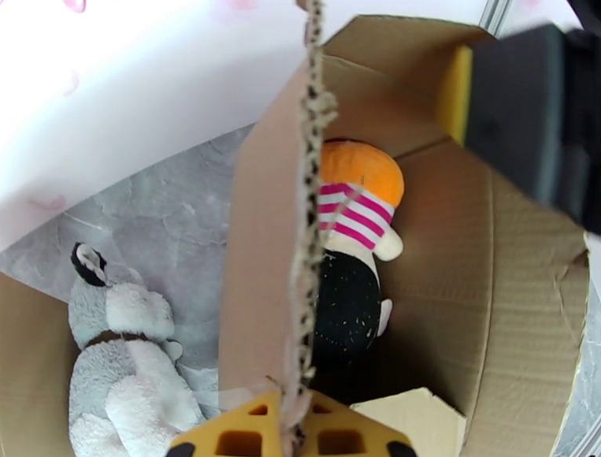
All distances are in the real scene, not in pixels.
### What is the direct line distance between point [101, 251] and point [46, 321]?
0.145 m

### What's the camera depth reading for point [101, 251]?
0.383 m

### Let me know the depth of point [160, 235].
0.395 m

